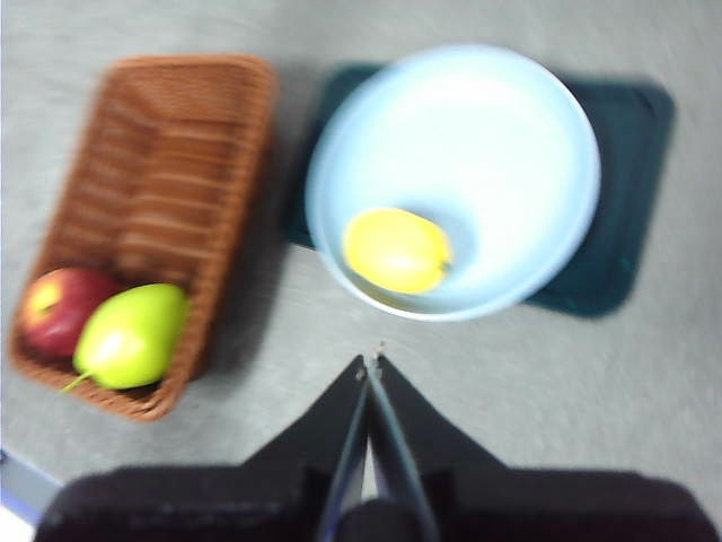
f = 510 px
<question>Width of the lemon at pixel [398, 251] please. Reply in plain English.</question>
<answer>Approximately 5.2cm.</answer>
<question>So how long's the lemon at pixel [398, 251]? Reply in plain English.</question>
<answer>About 7.5cm, I think.</answer>
<question>How far does the plate at pixel [496, 137] sit from the lemon at pixel [398, 251]? Reply in plain English.</question>
<answer>Just about 12.1cm.</answer>
<question>Where along the depth axis is the lemon at pixel [398, 251], counting from the camera? Reply in plain English.</question>
<answer>About 31.9cm.</answer>
